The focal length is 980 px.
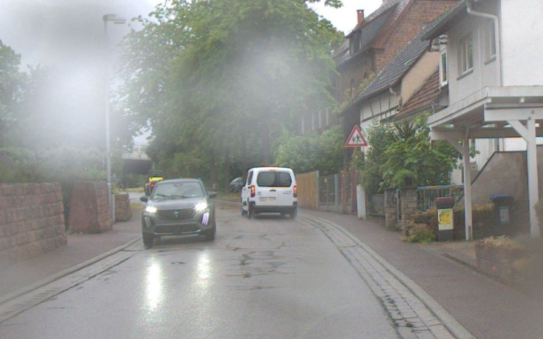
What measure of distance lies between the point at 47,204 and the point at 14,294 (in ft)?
26.1

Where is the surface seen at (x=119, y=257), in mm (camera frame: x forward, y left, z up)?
(20890, 3177, -1768)

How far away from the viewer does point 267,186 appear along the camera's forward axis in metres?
34.9

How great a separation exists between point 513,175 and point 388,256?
5.59 metres

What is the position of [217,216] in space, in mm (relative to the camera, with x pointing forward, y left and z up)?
(25301, 1392, -1153)

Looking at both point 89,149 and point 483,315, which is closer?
point 483,315

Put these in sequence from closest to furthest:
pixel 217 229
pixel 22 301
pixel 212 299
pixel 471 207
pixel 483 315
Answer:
pixel 483 315
pixel 212 299
pixel 22 301
pixel 471 207
pixel 217 229

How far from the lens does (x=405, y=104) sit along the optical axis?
39253 mm

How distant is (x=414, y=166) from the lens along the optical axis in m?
26.1

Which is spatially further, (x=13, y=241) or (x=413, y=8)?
(x=413, y=8)

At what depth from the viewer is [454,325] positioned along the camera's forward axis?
9.77m

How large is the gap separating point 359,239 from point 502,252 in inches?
409

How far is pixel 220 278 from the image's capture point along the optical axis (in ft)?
49.1

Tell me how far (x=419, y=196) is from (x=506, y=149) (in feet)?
8.86

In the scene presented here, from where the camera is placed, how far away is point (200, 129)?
69800 mm

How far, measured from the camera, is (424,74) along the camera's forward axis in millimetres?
39434

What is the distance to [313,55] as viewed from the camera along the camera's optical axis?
5922 centimetres

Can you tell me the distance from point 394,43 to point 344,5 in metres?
8.61

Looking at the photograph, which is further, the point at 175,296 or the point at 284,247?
the point at 284,247

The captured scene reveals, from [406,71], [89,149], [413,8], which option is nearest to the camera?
[406,71]

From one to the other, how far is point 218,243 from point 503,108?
9.55m

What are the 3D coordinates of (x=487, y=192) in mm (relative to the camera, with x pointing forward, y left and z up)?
(22298, -5002, -494)

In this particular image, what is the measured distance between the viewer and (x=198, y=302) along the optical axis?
12059 mm
